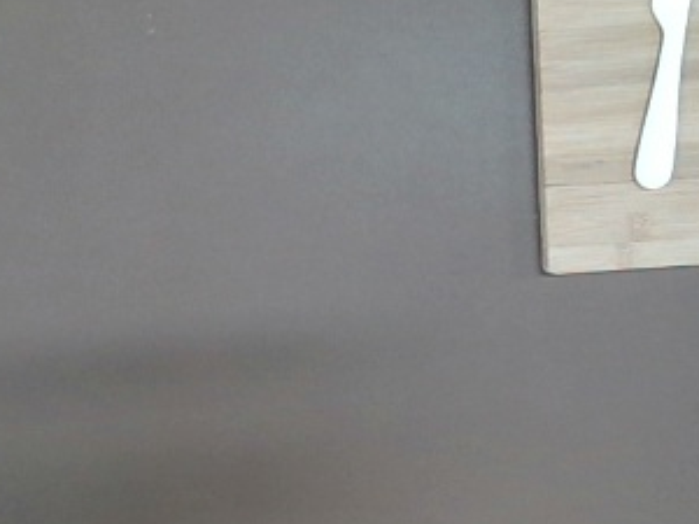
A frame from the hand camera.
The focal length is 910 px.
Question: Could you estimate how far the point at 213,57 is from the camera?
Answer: About 58.0 cm.

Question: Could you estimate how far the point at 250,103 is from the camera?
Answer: About 58.2 cm.

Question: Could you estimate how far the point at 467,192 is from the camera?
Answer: About 58.6 cm.

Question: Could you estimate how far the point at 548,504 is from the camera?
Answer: About 59.8 cm.

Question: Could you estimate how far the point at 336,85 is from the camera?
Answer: About 58.1 cm.

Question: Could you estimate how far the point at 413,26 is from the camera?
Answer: About 57.9 cm.

